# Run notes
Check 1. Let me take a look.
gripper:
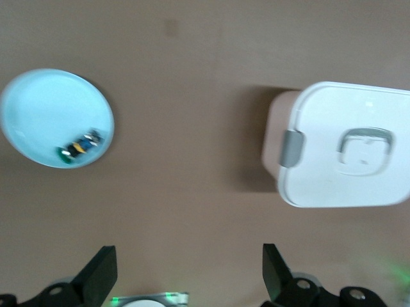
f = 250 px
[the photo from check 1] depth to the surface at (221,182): 594 millimetres
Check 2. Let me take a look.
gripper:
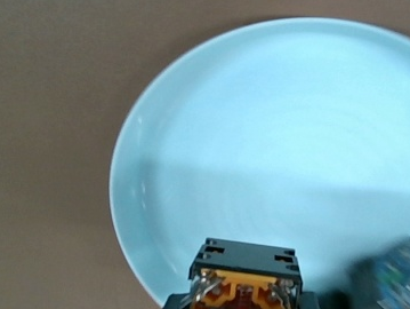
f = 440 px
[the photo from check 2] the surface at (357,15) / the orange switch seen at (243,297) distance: 119 millimetres
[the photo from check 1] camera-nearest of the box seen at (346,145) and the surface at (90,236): The box seen at (346,145)
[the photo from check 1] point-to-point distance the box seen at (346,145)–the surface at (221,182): 274 millimetres
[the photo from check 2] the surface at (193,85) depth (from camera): 197 millimetres
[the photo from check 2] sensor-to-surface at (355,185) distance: 203 millimetres
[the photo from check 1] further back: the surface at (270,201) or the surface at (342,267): The surface at (342,267)
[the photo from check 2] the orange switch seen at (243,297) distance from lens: 137 millimetres
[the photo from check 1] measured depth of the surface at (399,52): 592 millimetres
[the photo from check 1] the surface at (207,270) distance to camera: 663 millimetres
